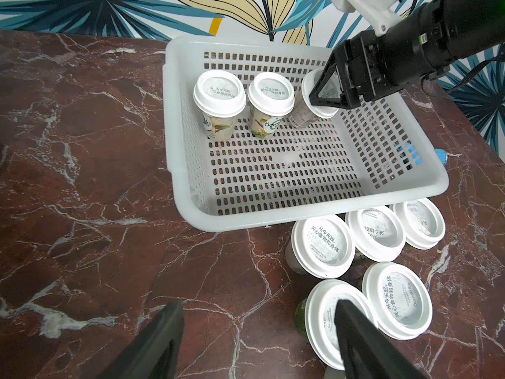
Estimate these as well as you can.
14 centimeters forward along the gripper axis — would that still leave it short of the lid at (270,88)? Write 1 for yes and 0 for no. 1
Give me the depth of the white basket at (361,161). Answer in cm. 39.0 centimeters
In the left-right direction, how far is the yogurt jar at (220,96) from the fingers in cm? Left by 5.4 centimeters
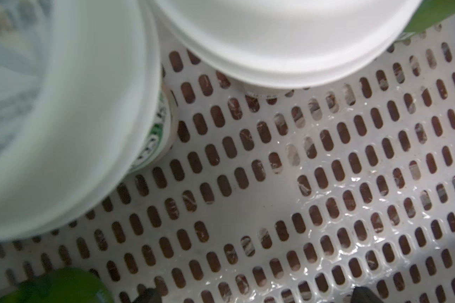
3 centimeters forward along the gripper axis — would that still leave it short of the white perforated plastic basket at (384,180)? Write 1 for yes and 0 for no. 1
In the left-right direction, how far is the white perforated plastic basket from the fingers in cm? Right by 6.8 centimeters
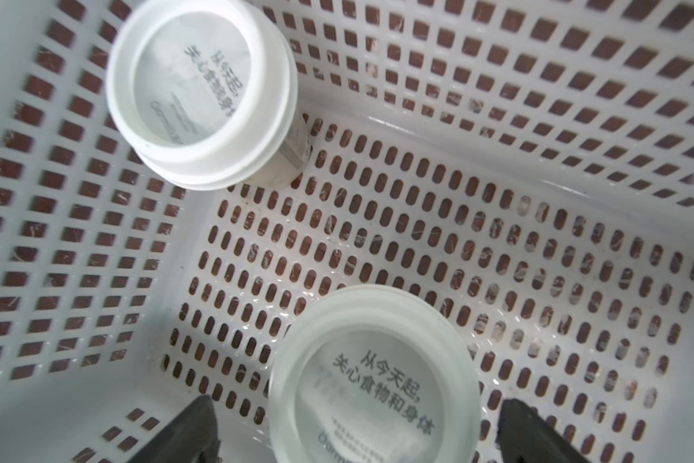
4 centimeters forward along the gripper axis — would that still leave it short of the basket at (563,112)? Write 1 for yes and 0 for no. 1
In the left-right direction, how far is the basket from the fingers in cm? Right by 8.4 centimeters
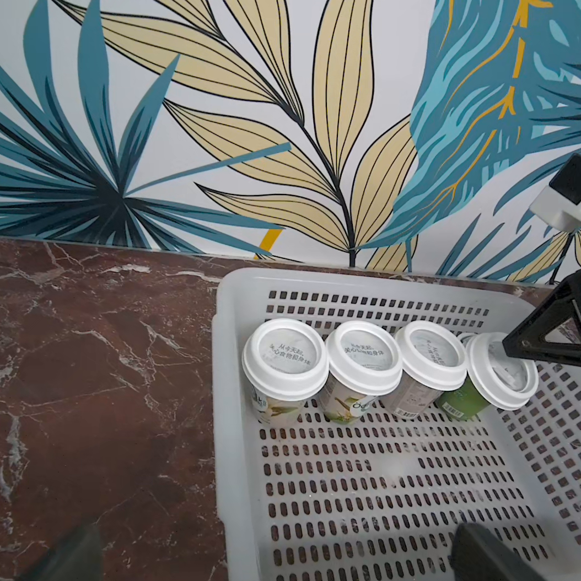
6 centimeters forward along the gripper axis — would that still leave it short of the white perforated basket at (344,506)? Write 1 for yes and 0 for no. 1
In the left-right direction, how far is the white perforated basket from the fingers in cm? Right by 5.8 centimeters
